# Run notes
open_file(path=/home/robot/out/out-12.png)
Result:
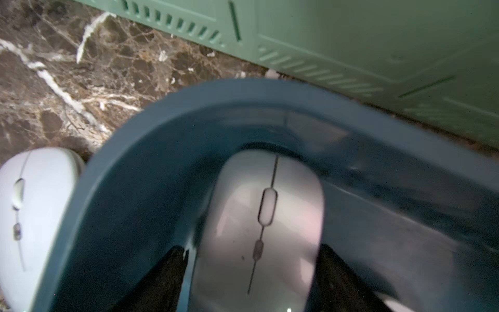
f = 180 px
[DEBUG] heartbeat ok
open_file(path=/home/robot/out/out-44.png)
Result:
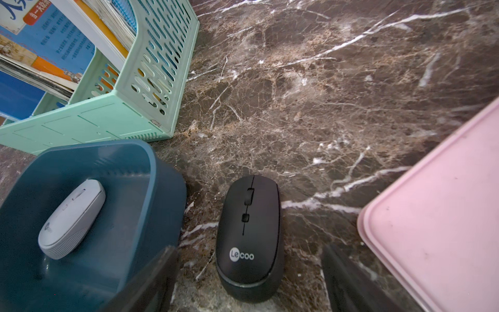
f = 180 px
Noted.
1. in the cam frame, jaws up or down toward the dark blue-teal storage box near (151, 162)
up
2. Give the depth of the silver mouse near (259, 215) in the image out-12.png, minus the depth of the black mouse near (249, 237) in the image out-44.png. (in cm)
-6.1
